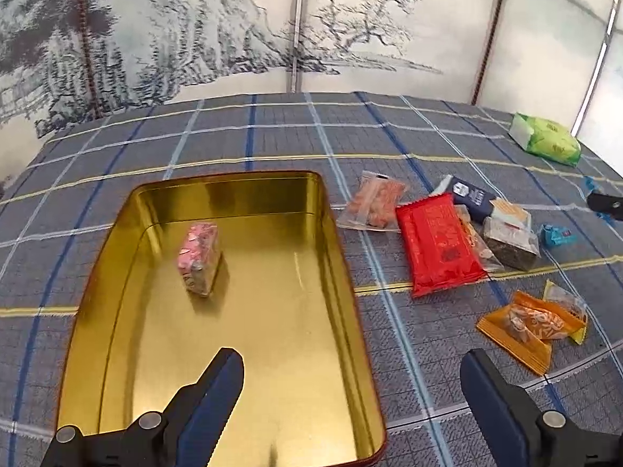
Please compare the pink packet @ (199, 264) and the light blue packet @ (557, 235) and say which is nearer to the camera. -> the pink packet
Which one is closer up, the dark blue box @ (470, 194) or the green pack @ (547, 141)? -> the dark blue box
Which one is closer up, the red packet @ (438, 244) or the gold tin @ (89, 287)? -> the gold tin
